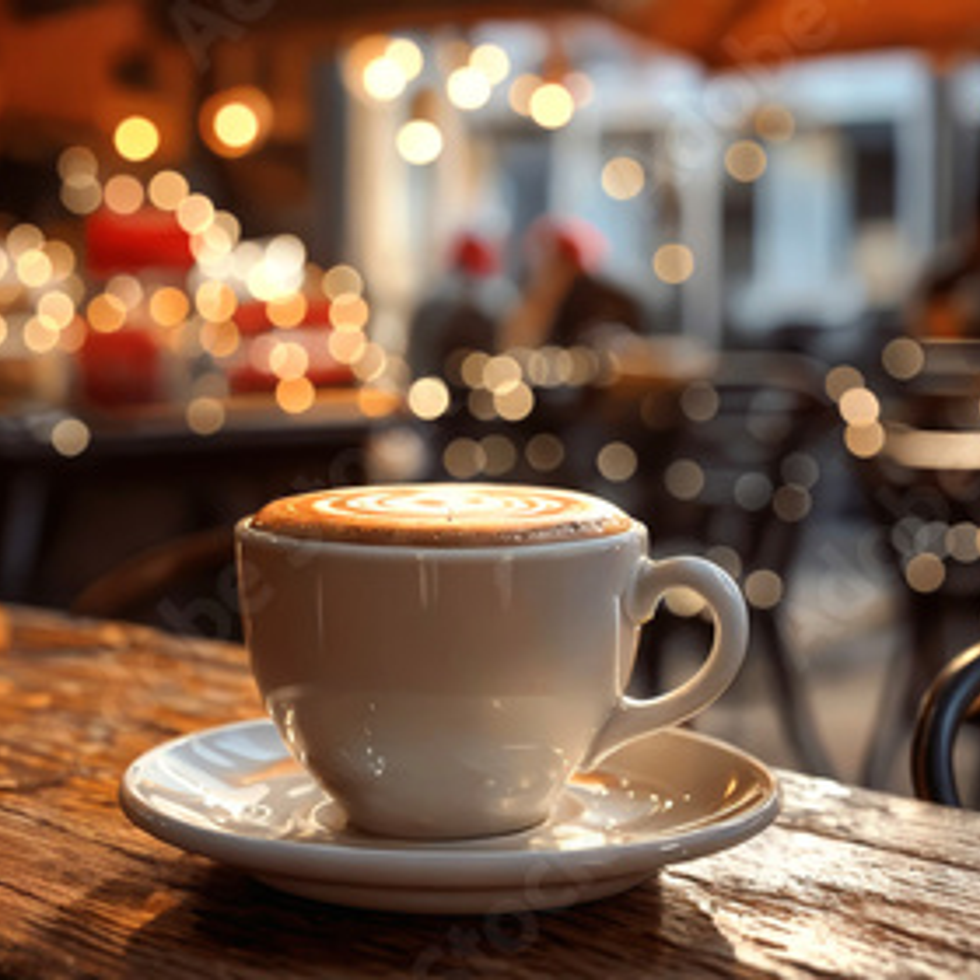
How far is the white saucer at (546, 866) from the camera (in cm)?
80.6
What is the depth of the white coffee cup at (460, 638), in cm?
77.7
